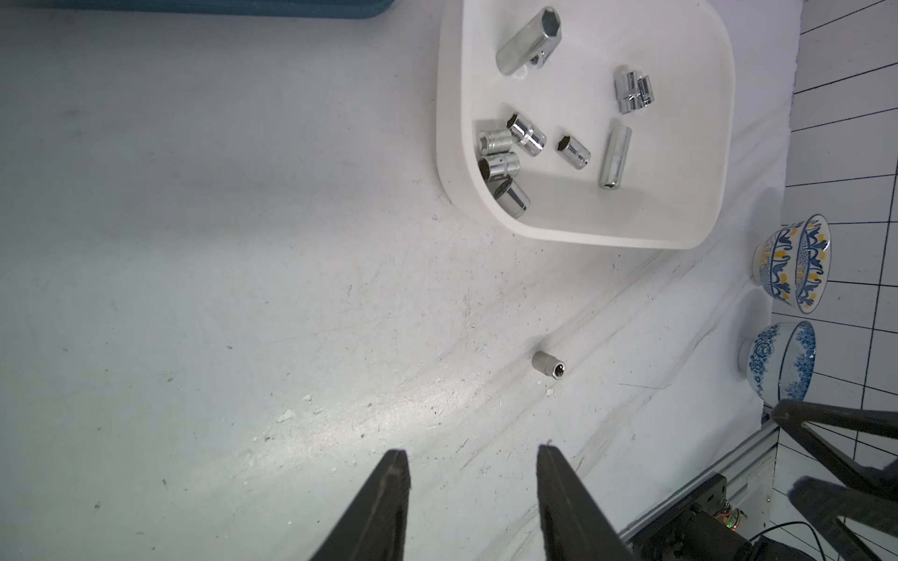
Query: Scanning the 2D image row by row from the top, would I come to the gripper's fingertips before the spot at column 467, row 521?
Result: Yes.
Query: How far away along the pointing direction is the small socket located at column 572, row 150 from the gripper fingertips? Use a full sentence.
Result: Looking down the gripper's axis, the fingertips are behind the small socket located at column 572, row 150 by 8.0 inches.
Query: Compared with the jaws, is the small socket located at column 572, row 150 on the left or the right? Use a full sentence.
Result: In the photo, the small socket located at column 572, row 150 is found to the right of the gripper.
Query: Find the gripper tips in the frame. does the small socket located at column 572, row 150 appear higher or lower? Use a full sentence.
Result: In the frame, the small socket located at column 572, row 150 appears higher than the gripper tips.
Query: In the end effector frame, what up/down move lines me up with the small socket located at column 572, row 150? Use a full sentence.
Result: To line the gripper up with the small socket located at column 572, row 150 in its own frame, it must move 2.4 inches up.
